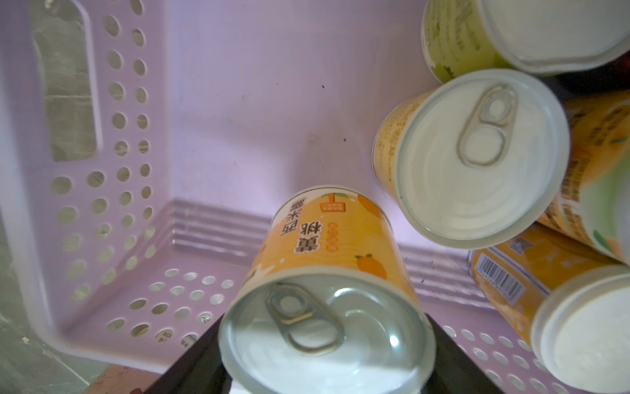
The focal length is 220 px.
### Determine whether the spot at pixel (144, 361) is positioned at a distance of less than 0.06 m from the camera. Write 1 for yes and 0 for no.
0

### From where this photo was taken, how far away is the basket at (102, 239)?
0.134 m

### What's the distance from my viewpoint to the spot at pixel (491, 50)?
0.095 m

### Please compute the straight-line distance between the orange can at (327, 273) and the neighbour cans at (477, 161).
0.088 m

